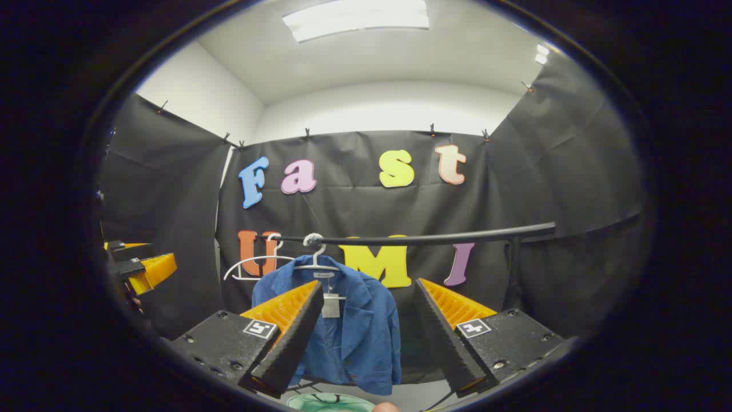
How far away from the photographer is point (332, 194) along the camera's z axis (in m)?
0.972

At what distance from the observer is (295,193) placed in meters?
0.975

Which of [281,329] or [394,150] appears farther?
[394,150]

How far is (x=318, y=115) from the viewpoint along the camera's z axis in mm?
1634

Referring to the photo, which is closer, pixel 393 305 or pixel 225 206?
pixel 393 305

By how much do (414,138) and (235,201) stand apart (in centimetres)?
122.1

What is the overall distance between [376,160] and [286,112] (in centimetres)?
156.0

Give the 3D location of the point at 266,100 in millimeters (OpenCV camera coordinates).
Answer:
(-1432, -1769, 1831)

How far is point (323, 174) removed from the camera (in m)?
1.001

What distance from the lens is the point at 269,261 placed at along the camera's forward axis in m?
0.871

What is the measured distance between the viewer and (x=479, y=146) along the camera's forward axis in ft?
3.455

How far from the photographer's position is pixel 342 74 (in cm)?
162.3

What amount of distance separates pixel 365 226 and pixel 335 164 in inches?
17.59

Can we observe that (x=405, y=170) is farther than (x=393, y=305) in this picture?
Yes

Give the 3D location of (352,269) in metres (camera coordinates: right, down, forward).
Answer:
(-0.038, 0.170, 0.441)

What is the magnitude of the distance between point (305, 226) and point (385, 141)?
748 millimetres

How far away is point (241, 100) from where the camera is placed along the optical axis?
1523 millimetres
